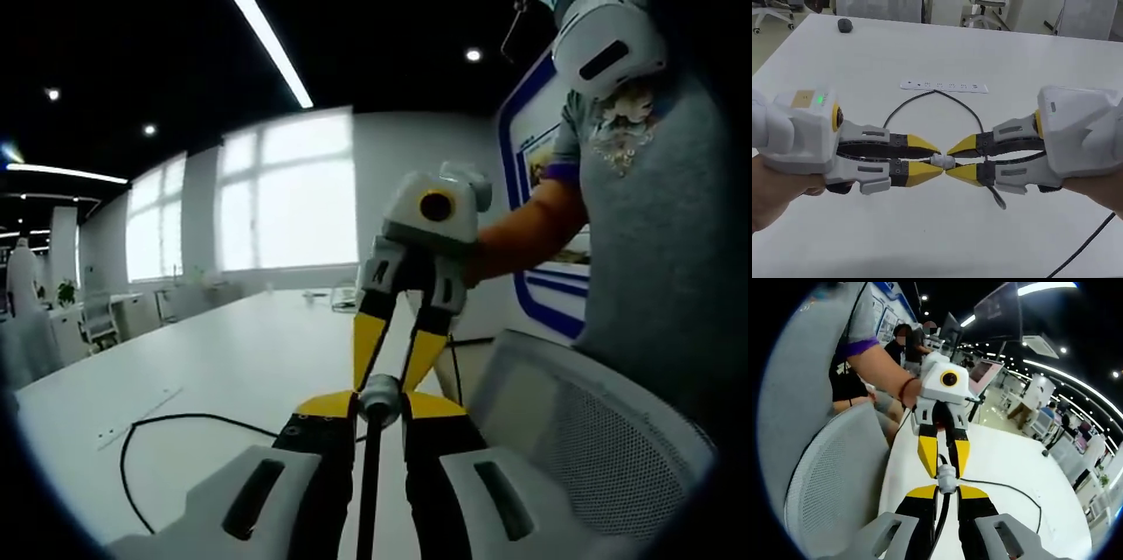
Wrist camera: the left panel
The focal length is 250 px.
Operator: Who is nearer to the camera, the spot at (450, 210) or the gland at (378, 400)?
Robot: The gland at (378, 400) sits closer.
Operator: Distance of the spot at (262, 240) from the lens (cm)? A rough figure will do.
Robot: Close to 269 centimeters.
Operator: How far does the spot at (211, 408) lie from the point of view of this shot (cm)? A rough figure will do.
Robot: I'd estimate 36 centimeters.
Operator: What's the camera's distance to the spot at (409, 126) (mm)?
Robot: The spot at (409, 126) sits about 2355 millimeters away.
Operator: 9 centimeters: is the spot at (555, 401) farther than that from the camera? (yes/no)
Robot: Yes
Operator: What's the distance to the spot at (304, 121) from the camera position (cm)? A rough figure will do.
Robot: Somewhere near 251 centimeters.
